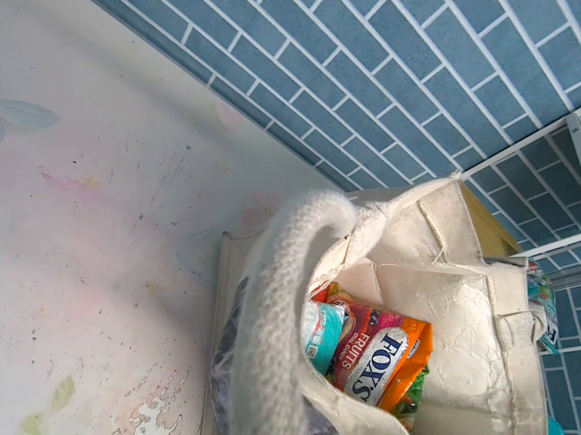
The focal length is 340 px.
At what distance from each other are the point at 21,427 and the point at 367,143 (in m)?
0.619

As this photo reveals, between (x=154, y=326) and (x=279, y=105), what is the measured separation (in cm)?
40.6

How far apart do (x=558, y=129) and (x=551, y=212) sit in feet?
0.714

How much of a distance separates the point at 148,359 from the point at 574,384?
919mm

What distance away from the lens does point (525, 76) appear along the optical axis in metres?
0.534

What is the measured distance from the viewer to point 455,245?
306 mm

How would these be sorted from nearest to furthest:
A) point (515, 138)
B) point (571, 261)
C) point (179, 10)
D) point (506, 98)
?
point (179, 10) → point (506, 98) → point (515, 138) → point (571, 261)

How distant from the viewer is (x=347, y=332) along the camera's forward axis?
0.349 meters

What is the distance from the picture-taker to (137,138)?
454 millimetres

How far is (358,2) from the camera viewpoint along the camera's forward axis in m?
0.481

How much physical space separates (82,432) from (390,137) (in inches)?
23.82

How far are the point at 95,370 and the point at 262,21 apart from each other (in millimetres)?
471

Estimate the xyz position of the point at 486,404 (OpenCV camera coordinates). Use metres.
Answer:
(0.213, 0.193, 0.365)

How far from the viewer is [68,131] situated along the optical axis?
39.7cm

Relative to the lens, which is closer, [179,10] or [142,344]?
[142,344]

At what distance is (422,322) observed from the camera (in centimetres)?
35.0

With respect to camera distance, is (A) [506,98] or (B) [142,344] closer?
(B) [142,344]

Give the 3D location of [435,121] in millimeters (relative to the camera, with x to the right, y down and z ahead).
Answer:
(237, -142, 606)

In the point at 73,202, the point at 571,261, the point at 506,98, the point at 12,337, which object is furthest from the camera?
the point at 571,261

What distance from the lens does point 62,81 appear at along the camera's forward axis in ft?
1.371

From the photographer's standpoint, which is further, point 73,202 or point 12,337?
point 73,202

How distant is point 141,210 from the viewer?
1.365 ft

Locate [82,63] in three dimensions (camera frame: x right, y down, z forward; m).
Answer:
(-0.271, -0.182, 0.441)
